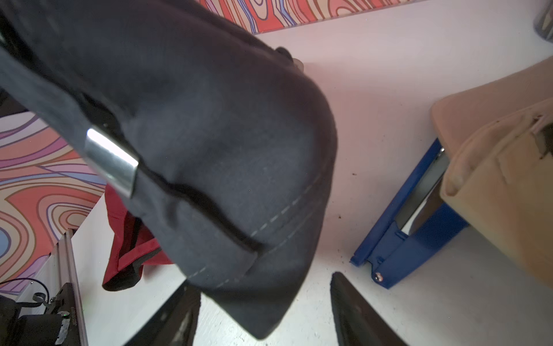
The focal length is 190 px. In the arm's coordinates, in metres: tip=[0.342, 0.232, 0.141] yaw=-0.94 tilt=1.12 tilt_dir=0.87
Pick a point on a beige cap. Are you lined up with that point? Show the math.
Beige cap: at (494, 179)
Spot straight below the gripper: (326, 299)
Offset right in the picture ≈ 0.121 m
Offset up in the picture ≈ 0.048 m
Picture right, in the arm's axes = (cos(yaw), sin(yaw)) = (cos(-0.94), sin(-0.94)) = (0.590, -0.808)
Picture up, in the arm's axes = (-sin(yaw), cos(yaw)) = (0.808, 0.590)
Move = offset right × picture right + offset up × picture up = 0.121 × (0.590, -0.808) + 0.048 × (0.808, 0.590) = (0.110, -0.069) m
Target = tip + move = (0.342, 0.232) + (0.110, -0.069) = (0.452, 0.163) m
Distance to move = √(0.110² + (-0.069)²) = 0.130 m
Lined up (within 0.02 m)? 0.130 ≥ 0.02, so no
